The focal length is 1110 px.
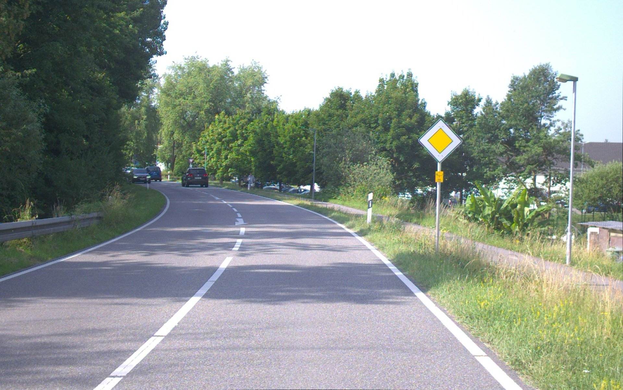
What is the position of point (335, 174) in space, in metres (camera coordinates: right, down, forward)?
(1.74, -1.14, 75.24)

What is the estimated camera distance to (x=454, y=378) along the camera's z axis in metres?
9.03

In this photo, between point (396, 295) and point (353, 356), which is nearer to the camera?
point (353, 356)

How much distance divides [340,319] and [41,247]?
31.5 feet

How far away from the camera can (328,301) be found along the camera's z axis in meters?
14.7

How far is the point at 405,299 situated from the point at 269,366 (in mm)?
5789

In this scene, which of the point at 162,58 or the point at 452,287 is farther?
the point at 162,58

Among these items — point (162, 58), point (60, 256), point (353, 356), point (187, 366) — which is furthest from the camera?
point (162, 58)

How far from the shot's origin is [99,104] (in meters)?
47.3

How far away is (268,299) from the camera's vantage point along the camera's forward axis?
48.6 ft

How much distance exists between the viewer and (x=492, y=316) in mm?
11323

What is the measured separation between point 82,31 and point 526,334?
32663mm

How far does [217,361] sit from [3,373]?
70.9 inches

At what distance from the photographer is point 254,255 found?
2336cm

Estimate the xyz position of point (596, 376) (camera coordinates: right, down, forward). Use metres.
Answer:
(2.20, 1.41, 8.52)

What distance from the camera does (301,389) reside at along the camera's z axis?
8.34m

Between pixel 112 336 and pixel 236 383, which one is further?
pixel 112 336

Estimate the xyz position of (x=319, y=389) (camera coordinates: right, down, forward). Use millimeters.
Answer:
(73, 1495, 8428)

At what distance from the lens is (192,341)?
1109 cm

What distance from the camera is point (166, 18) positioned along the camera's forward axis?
7224 centimetres

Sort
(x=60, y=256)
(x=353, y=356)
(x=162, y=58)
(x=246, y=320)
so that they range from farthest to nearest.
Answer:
(x=162, y=58) → (x=60, y=256) → (x=246, y=320) → (x=353, y=356)

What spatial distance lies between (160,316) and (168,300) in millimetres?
1734

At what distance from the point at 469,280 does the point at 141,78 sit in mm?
55626
